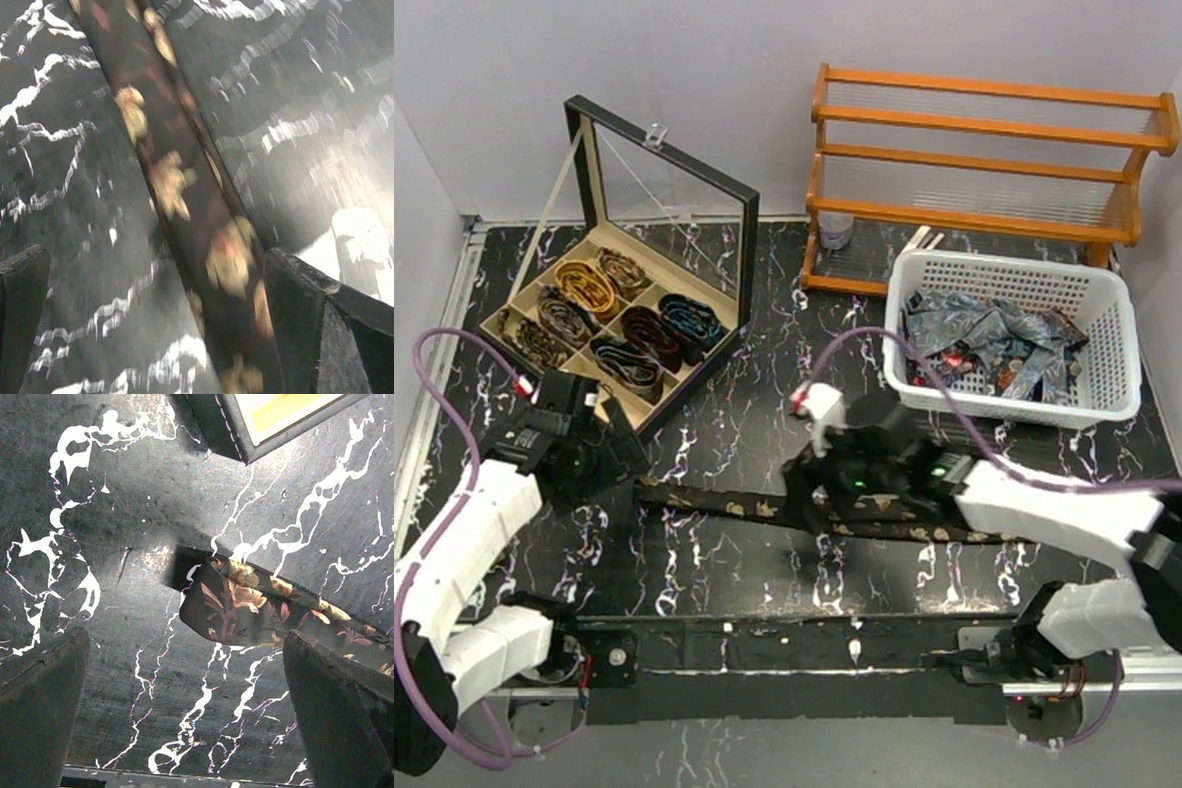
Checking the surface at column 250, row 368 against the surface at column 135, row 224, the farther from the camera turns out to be the surface at column 135, row 224.
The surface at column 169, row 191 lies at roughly 20 cm from the camera.
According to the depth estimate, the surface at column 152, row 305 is 22 cm from the camera.
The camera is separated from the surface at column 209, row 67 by 22 cm.
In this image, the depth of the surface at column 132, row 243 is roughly 22 cm.
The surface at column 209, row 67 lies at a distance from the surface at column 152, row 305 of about 13 cm.
